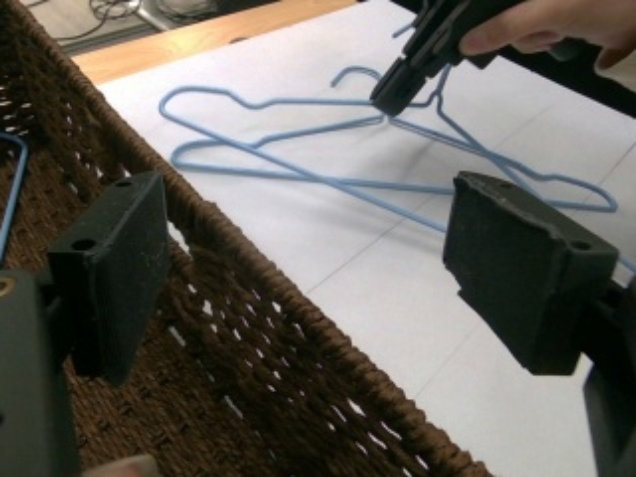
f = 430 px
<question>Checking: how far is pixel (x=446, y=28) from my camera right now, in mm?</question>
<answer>Roughly 297 mm from the viewpoint.</answer>
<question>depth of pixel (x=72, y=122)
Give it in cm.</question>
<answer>24.8 cm, roughly.</answer>
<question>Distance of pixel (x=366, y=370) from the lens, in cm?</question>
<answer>13.5 cm from the camera.</answer>
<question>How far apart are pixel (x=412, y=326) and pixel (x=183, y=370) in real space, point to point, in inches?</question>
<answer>5.8 in</answer>
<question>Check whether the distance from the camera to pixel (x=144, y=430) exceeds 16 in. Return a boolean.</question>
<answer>false</answer>
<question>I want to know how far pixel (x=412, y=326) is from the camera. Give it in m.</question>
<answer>I'd estimate 0.289 m.</answer>
